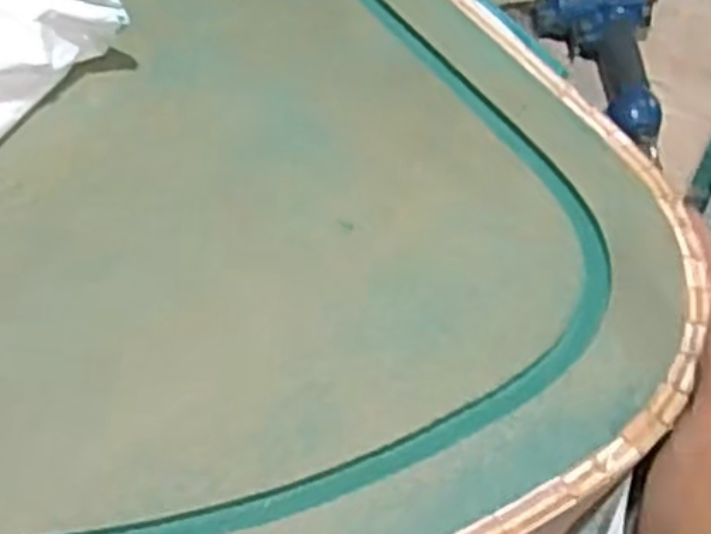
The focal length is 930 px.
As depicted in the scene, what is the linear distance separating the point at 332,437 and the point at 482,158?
143 millimetres

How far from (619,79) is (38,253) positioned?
2.258 feet

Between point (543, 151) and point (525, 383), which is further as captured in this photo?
point (543, 151)

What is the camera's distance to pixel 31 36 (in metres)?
0.408

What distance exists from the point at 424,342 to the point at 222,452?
0.091 m

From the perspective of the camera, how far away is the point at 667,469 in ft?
1.186

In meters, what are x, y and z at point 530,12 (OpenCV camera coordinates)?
(0.179, -0.262, 0.947)

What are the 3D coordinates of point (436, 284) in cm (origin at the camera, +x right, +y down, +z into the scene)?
(3.3, 0.7, 39.2)

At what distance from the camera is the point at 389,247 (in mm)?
400

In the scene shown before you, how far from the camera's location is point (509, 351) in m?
0.380

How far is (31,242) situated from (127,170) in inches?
2.07

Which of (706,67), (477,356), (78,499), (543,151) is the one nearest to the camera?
(78,499)

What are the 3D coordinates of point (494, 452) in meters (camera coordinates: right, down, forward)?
(0.052, 0.069, 0.360)

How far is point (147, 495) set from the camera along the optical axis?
0.342m

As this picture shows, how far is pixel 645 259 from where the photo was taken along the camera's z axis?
40.4 centimetres

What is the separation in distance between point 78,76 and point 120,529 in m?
0.218

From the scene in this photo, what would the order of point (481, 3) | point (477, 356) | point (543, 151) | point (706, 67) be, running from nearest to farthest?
1. point (477, 356)
2. point (543, 151)
3. point (481, 3)
4. point (706, 67)

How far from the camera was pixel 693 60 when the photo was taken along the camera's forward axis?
3.186 ft

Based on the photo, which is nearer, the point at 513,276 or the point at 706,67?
the point at 513,276

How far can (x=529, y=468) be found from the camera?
1.173 ft

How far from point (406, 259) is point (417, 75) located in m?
0.098

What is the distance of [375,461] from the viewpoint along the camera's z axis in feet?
1.173

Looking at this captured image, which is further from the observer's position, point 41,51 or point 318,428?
point 41,51
